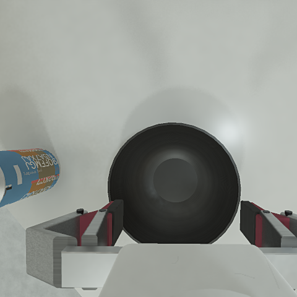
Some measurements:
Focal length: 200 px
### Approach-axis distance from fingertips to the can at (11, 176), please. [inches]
Approximately 3.3in.

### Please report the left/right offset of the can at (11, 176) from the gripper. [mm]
205mm left.

